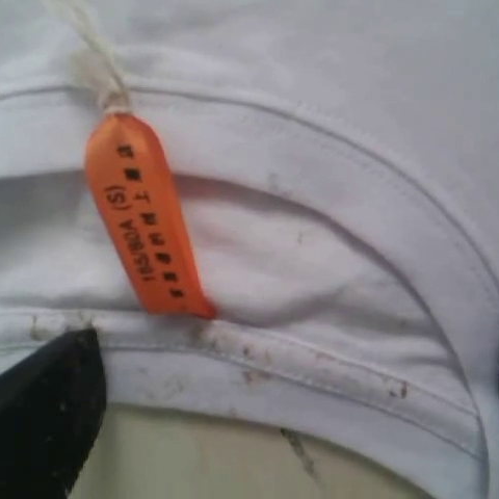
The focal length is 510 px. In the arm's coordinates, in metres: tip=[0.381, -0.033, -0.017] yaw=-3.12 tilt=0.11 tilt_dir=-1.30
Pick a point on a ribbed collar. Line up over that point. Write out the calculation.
Ribbed collar: pixel (382, 198)
Spot straight below the gripper: (302, 362)
Offset right in the image ≈ 0.017 m
Offset up in the image ≈ 0.040 m
Image right, in the arm's axes = (cos(yaw), sin(yaw)) = (cos(-3.12), sin(-3.12)) = (-1.000, -0.022)
Image up, in the arm's axes = (-sin(yaw), cos(yaw)) = (0.022, -1.000)
Move = offset right × image right + offset up × image up = 0.017 × (-1.000, -0.022) + 0.040 × (0.022, -1.000) = (-0.016, -0.040) m
New position = tip + move = (0.381, -0.033) + (-0.016, -0.040) = (0.365, -0.073) m
Distance to move = √((-0.016)² + (-0.040)²) = 0.043 m
Lined up already (within 0.02 m)? 0.043 ≥ 0.02, so no
